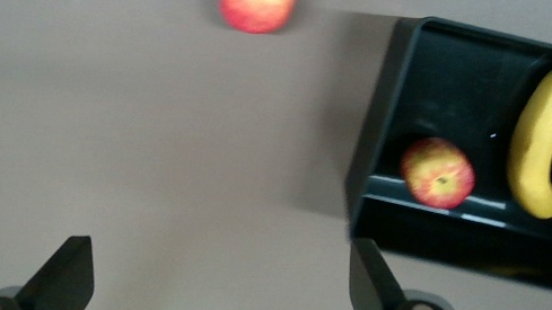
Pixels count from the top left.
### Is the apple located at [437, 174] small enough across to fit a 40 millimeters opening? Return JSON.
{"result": false}

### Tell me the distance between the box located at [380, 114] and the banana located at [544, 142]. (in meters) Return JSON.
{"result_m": 0.192}

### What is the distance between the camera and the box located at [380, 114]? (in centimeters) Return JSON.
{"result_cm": 44.0}

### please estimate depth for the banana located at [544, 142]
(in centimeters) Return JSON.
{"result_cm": 46.8}

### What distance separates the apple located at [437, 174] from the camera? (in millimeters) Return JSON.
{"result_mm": 459}

